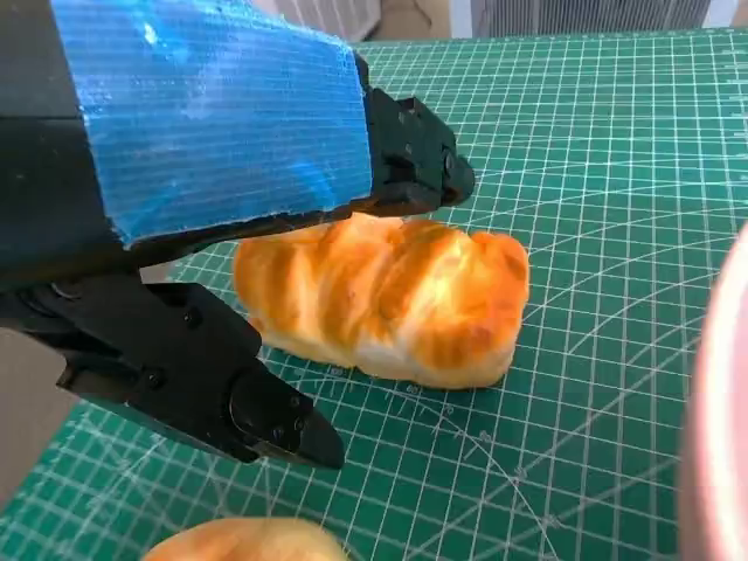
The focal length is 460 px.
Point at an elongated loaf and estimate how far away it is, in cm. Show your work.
Location: (386, 298)
Endpoints: (233, 266), (521, 321)
Apparent size = √((521 − 233)² + (321 − 266)²) = 293 px
Physical size ≈ 10.7 cm
Depth = focal length × physical size / apparent size = 460 × 10.7 / 293 = 16.8 cm
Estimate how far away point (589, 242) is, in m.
0.196
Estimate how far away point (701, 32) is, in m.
0.266
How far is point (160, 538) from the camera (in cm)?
16.1
